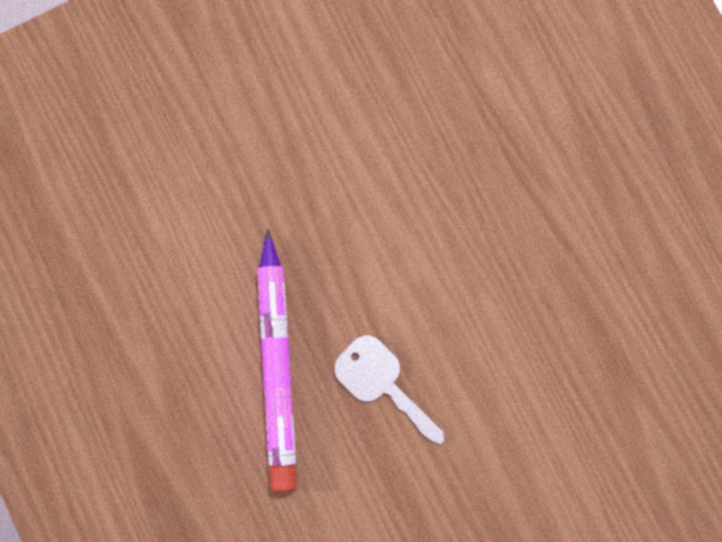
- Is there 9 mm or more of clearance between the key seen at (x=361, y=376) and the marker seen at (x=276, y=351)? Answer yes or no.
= yes
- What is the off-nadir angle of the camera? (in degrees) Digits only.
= 6
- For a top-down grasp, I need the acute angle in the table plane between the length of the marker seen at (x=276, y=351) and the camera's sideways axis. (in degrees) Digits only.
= 86
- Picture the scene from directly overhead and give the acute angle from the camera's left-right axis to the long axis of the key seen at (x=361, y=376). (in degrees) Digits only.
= 44
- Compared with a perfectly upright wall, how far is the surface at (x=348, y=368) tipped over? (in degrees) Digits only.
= 90
